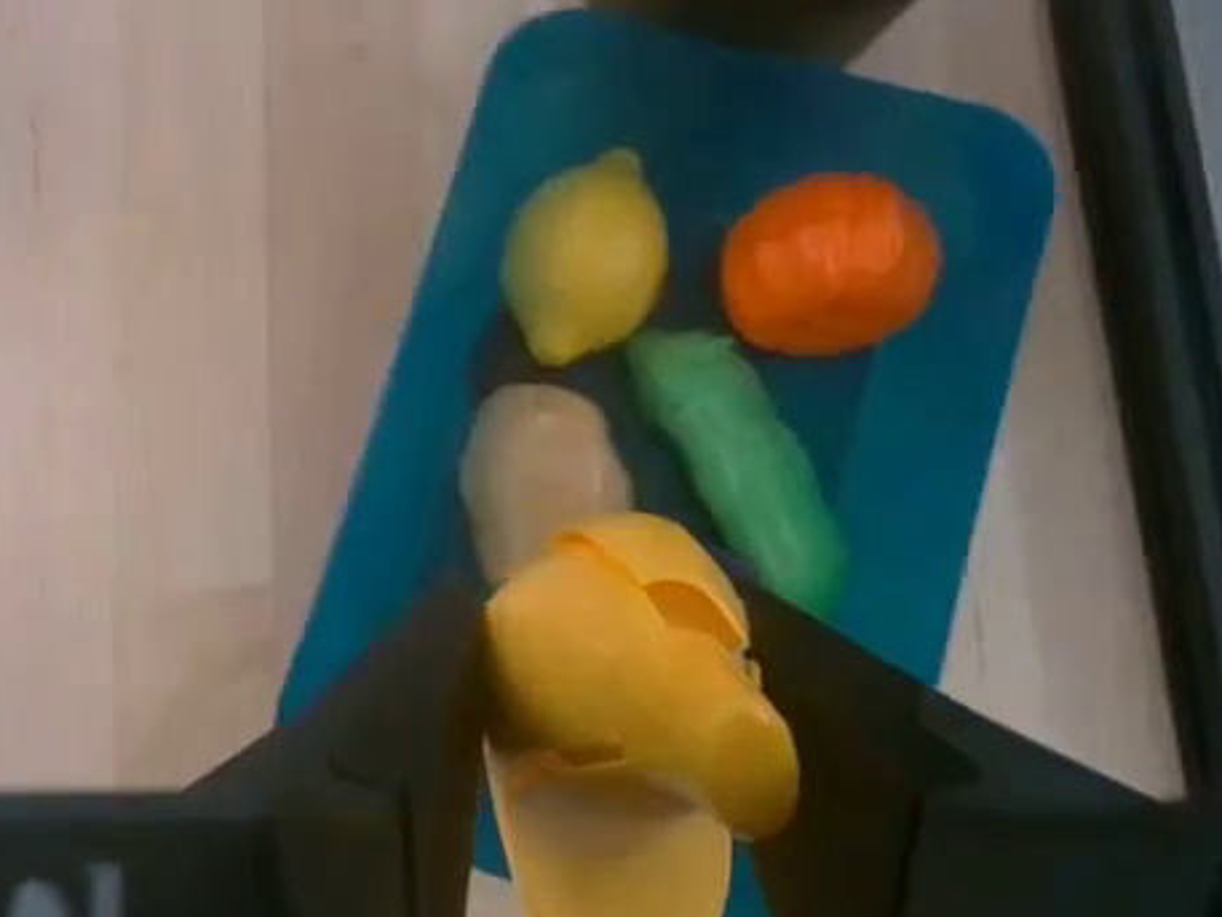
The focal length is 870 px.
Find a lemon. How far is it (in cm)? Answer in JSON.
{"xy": [584, 252], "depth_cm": 21.6}
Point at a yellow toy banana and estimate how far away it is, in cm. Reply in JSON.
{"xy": [632, 701], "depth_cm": 7.7}
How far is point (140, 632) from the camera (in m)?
0.250
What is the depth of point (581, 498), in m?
0.211
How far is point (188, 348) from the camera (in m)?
0.261
